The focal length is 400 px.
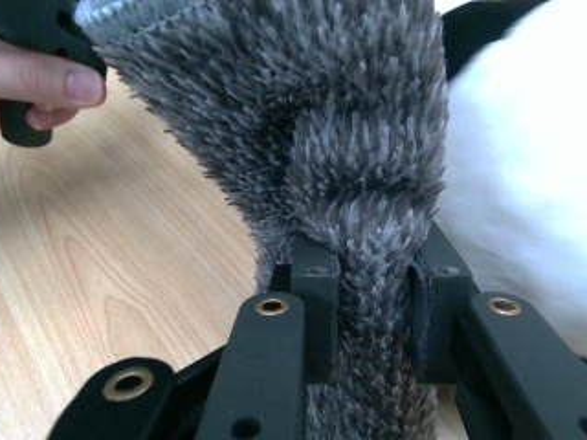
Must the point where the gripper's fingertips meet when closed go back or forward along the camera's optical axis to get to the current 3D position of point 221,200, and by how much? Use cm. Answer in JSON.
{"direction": "forward", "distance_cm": 14.6}

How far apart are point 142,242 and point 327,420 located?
7.52 inches

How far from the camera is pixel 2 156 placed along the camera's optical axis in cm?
32.9

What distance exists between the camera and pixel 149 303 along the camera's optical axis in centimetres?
23.0

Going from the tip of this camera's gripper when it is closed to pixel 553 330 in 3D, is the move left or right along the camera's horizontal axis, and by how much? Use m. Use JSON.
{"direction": "right", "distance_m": 0.022}

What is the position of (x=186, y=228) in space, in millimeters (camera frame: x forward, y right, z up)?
(252, -65, -5)

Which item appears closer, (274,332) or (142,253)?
(274,332)

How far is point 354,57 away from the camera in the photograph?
2.74 inches

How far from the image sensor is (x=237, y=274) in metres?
0.226

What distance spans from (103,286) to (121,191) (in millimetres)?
70

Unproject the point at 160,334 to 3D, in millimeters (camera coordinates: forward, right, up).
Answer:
(218, -70, -61)

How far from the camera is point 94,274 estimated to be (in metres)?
0.249

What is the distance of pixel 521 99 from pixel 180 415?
0.116 metres

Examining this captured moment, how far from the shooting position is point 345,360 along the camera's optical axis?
8.6 cm

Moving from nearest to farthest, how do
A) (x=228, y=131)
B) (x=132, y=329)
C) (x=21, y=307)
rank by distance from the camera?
(x=228, y=131) → (x=132, y=329) → (x=21, y=307)

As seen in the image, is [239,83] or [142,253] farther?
[142,253]

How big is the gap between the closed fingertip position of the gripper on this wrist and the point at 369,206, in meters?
0.033

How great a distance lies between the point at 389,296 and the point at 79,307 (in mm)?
215

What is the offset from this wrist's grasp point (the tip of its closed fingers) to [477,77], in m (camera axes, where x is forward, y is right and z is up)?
(0.007, 0.037, 0.050)

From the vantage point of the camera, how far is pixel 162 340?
0.710ft

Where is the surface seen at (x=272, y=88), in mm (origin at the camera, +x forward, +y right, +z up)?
(78, -4, 25)

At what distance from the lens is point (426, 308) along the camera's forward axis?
7.4 cm

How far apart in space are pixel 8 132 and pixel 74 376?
0.442 ft

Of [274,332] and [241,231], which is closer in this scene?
[274,332]

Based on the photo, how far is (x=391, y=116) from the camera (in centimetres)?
7.4

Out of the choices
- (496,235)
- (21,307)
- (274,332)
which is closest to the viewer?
(274,332)
